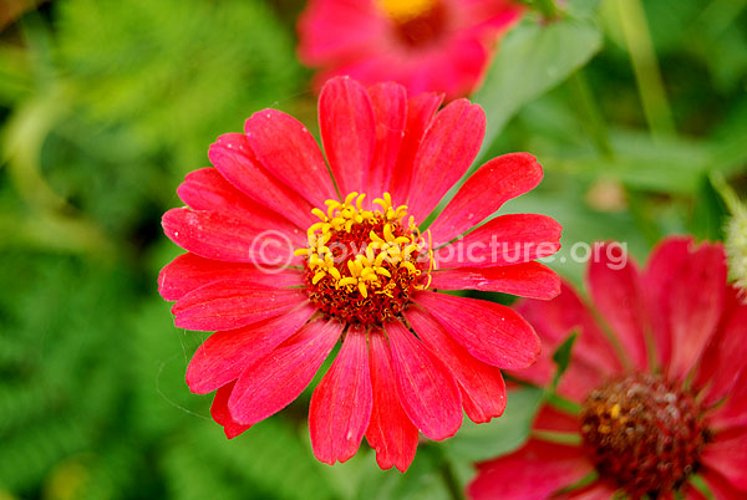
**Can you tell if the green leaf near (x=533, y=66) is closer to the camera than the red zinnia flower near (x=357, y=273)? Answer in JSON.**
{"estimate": false}

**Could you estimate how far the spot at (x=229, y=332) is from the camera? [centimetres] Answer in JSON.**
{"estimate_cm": 15.5}

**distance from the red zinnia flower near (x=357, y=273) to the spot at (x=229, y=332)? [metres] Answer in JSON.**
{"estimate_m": 0.023}

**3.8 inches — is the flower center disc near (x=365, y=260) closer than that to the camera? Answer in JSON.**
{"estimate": false}

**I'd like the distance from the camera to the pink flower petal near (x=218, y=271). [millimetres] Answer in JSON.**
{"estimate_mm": 160}

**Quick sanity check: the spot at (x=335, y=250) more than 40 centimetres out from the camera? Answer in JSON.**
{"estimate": false}

